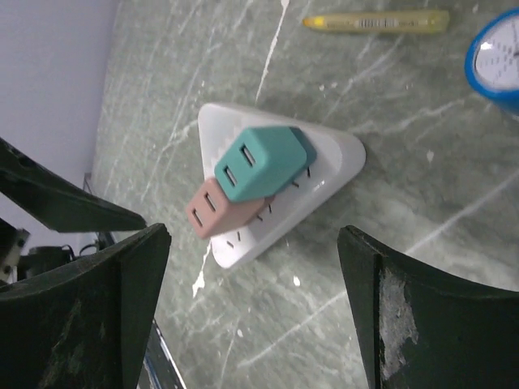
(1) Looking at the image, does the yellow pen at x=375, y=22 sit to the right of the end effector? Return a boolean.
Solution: true
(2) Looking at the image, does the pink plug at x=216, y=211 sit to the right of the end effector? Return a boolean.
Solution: false
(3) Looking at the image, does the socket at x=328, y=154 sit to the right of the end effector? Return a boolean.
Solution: true
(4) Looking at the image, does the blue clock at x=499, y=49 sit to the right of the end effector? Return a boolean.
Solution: true
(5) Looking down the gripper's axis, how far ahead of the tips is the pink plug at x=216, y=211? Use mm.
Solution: Estimated 28 mm.
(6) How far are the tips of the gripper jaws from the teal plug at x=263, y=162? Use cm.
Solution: Looks like 3.3 cm.
